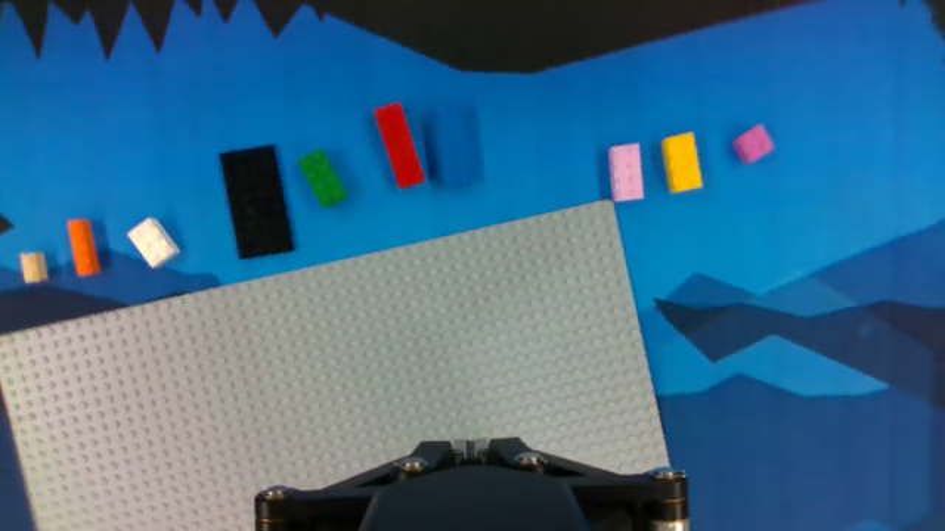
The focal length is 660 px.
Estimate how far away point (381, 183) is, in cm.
40.9
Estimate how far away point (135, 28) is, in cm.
40.6
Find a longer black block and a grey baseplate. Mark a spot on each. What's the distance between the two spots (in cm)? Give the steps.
Longer black block: pixel (253, 199), depth ≈ 40.3 cm
Grey baseplate: pixel (369, 339), depth ≈ 40.4 cm
Difference across the image ≈ 11.0 cm
Depth difference = 40.4 - 40.3 = 0.1 cm
Straight-line distance = √(difference across the image² + depth difference²) = √(11.0² + 0.1²) = 11.0 cm
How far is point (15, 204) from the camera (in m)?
0.40
